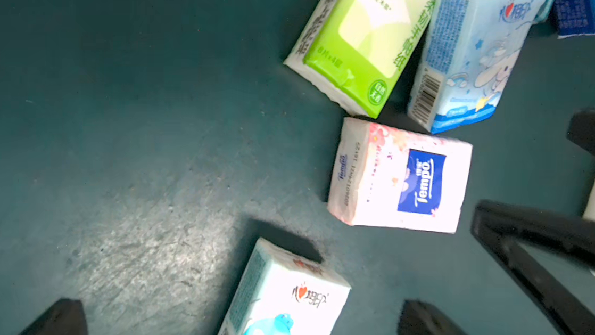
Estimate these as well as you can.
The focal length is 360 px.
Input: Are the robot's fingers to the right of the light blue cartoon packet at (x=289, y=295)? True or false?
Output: false
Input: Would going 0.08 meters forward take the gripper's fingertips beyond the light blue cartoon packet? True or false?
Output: true
